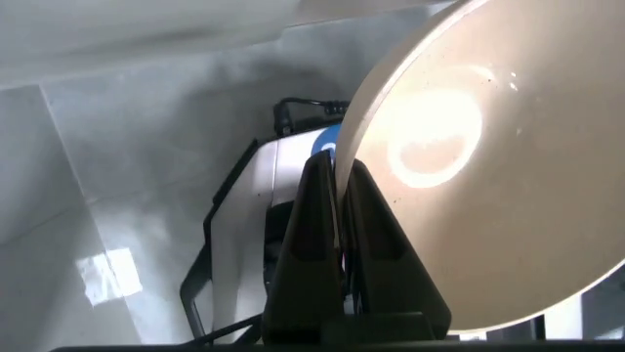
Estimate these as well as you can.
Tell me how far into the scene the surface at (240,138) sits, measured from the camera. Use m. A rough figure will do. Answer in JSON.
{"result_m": 0.65}
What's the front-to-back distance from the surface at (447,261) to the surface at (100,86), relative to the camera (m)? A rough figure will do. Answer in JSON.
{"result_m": 0.38}
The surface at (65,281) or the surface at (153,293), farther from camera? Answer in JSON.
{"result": "surface at (153,293)"}
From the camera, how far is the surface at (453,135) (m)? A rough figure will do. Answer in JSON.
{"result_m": 0.19}
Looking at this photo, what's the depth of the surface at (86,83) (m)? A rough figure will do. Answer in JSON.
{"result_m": 0.55}
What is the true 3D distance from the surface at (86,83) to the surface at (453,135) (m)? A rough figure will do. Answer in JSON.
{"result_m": 0.63}
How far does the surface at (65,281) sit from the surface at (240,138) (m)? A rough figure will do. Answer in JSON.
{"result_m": 0.38}
